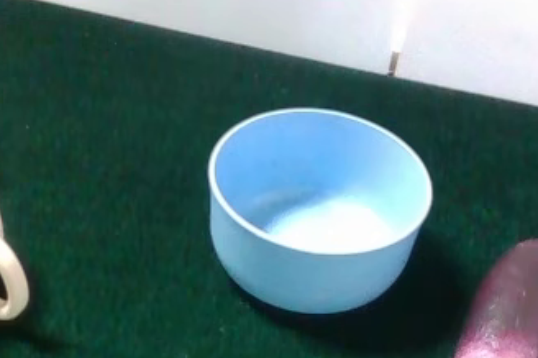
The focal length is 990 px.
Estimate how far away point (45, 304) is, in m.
0.503
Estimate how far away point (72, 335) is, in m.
0.490
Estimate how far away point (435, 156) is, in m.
0.614
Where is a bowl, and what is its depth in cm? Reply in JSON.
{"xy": [322, 197], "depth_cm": 56.7}
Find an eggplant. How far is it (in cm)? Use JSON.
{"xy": [519, 314], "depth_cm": 47.1}
